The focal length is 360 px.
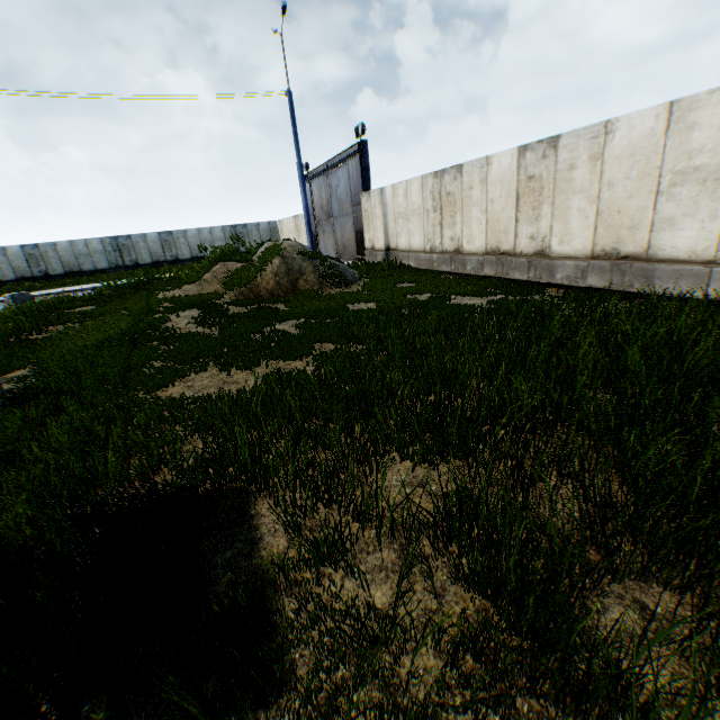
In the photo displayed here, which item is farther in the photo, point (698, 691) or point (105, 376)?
point (105, 376)

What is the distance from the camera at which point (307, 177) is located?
92.4ft

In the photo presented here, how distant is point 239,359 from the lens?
6508 millimetres

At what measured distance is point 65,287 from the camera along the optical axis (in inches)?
1017

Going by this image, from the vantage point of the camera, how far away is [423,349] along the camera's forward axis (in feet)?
18.9

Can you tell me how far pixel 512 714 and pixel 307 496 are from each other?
5.88 ft

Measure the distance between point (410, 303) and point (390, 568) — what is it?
26.8 feet

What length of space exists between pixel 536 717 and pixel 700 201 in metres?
8.87

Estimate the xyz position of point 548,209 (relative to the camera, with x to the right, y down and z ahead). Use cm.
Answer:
(505, -403, 965)

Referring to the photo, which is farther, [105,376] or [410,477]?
[105,376]

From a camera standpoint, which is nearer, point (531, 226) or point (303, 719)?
point (303, 719)

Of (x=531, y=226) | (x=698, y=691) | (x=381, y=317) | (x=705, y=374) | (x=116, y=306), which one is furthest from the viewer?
(x=116, y=306)

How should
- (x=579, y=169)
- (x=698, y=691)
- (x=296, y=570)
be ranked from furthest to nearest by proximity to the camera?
(x=579, y=169) → (x=296, y=570) → (x=698, y=691)

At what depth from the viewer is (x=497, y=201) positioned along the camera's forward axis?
11.1 m

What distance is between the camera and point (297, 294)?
40.1ft

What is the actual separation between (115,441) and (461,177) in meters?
12.6

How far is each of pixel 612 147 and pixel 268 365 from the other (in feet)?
28.7

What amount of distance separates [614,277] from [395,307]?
5.18 meters

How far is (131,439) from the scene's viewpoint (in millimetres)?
3957

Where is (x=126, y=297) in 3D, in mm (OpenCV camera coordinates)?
(-8085, -2163, 12469)

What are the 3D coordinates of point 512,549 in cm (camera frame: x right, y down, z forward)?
(106, 132, 251)

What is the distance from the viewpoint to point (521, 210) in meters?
10.4

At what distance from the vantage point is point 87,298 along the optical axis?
12.7m
